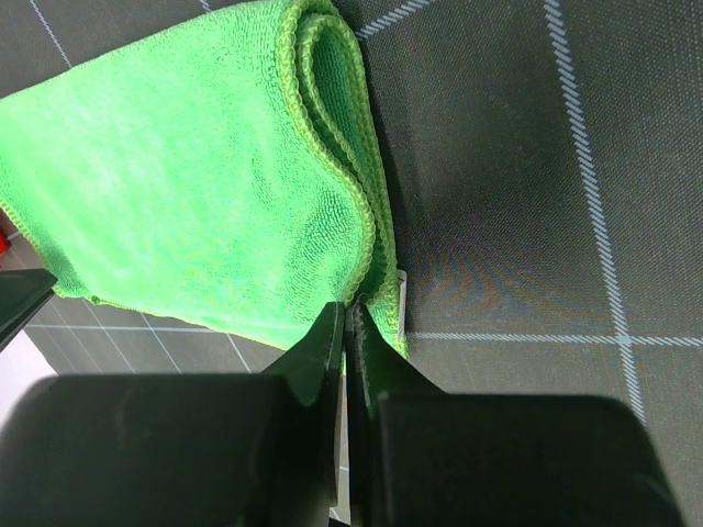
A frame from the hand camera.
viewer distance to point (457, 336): 16 cm.
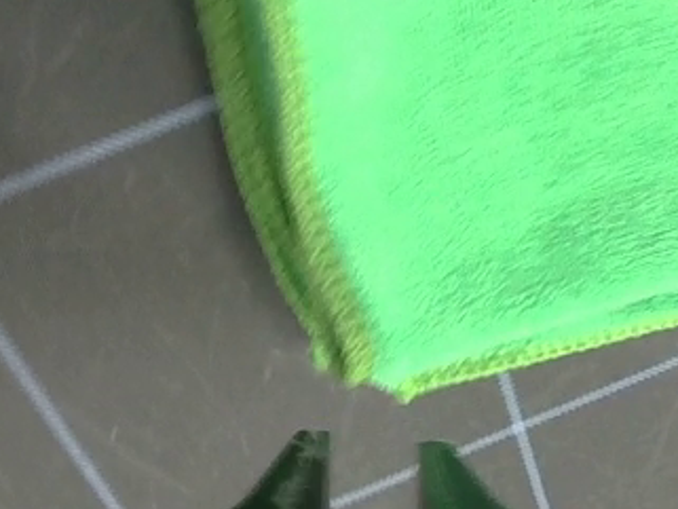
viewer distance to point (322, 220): 16 cm.
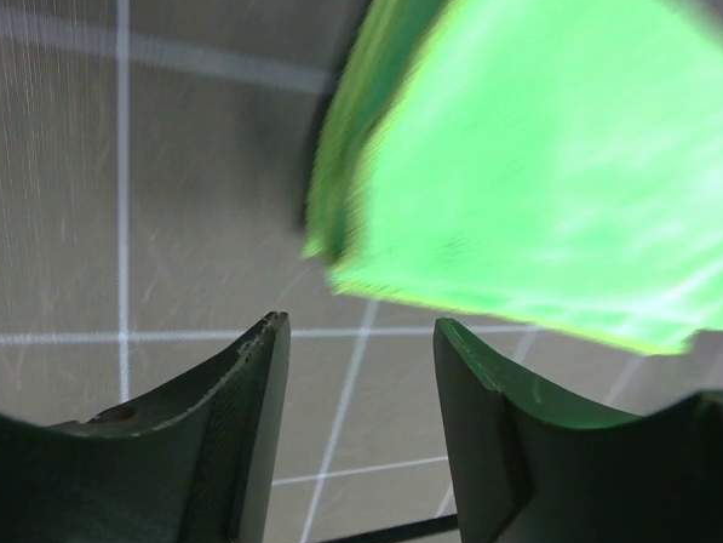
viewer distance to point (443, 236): 19 cm.
